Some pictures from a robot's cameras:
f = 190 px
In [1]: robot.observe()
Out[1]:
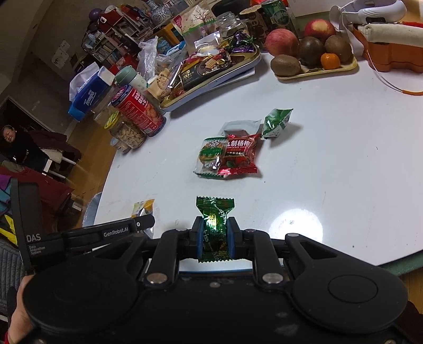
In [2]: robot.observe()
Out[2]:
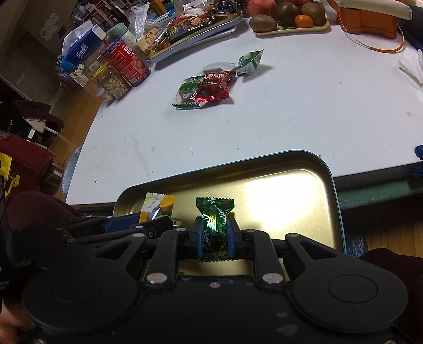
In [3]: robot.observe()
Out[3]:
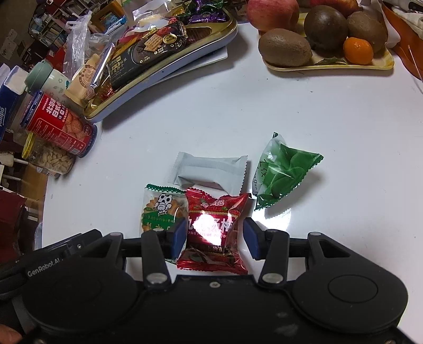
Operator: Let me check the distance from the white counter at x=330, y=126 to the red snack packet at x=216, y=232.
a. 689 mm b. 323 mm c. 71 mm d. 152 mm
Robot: d
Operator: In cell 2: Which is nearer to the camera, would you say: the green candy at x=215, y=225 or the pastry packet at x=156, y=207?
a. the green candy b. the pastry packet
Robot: a
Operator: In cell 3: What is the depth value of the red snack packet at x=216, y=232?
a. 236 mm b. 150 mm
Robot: b
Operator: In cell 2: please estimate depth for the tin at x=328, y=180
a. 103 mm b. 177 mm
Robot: b
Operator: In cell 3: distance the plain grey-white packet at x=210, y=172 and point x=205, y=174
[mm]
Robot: 5 mm
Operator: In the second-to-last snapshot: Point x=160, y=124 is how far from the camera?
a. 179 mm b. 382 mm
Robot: b
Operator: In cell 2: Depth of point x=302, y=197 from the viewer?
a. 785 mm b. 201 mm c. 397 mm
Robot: b
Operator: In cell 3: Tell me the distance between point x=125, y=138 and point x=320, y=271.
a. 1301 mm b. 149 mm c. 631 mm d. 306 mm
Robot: d
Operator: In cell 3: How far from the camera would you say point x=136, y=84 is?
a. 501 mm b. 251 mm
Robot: b
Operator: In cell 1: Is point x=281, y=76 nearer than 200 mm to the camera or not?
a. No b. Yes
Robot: a
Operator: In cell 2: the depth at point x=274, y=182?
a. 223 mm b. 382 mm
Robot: a
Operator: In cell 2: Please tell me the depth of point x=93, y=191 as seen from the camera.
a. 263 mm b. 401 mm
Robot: b
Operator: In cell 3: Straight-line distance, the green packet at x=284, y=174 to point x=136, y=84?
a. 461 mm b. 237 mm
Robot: b
